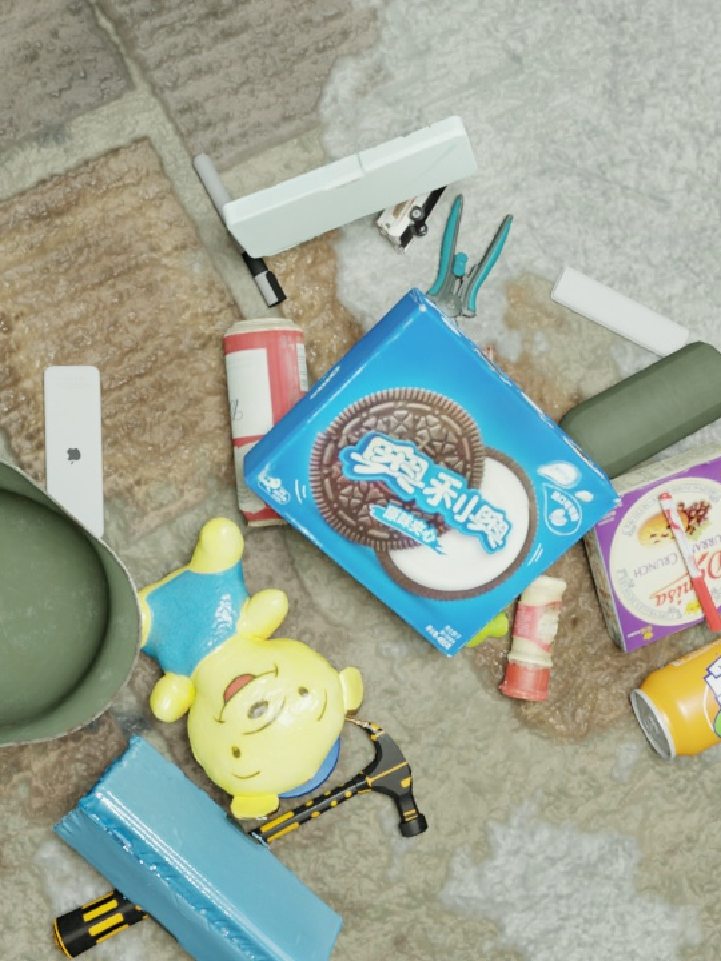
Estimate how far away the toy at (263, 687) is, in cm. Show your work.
Endpoints: (158, 580), (326, 779)
True size ≈ 21.1 cm
Size in pixels = √((326 − 158)² + (779 − 580)²) = 260 px
Focal length ≈ 1230 px
Distance = focal length × true size ÷ size in pixels = 1230 × 21.1 ÷ 260 = 99.8 cm
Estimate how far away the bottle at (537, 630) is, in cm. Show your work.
Endpoints: (543, 575), (521, 699)
True size ≈ 11.0 cm
Size in pixels = √((543 − 521)² + (699 − 575)²) = 126 px
Distance = focal length × true size ÷ size in pixels = 1230 × 11.0 ÷ 126 = 107.4 cm
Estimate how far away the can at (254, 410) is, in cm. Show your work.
Endpoints: (262, 318), (281, 524)
True size ≈ 17.2 cm
Size in pixels = √((281 − 262)² + (524 − 318)²) = 207 px
Distance = focal length × true size ÷ size in pixels = 1230 × 17.2 ÷ 207 = 102.2 cm
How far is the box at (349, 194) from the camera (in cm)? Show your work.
Endpoints: (232, 235), (471, 143)
True size ≈ 20.5 cm
Size in pixels = √((471 − 232)² + (235 − 143)²) = 256 px
Distance = focal length × true size ÷ size in pixels = 1230 × 20.5 ÷ 256 = 98.5 cm
